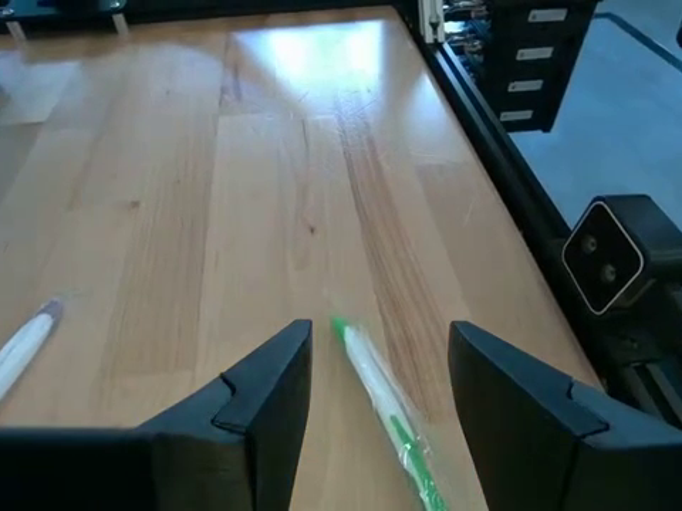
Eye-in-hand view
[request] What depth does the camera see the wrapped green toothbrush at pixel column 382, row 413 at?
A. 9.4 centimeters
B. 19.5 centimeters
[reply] B. 19.5 centimeters
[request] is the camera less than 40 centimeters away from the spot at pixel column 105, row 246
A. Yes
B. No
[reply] A. Yes
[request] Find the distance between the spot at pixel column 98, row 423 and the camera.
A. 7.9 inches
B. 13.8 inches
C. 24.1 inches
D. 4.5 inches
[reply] A. 7.9 inches
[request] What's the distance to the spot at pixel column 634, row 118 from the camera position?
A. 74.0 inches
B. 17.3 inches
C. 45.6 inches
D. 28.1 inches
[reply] A. 74.0 inches
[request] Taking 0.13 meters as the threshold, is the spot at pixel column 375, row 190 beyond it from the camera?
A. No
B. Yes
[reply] B. Yes
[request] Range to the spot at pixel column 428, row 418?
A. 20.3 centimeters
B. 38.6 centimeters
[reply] A. 20.3 centimeters
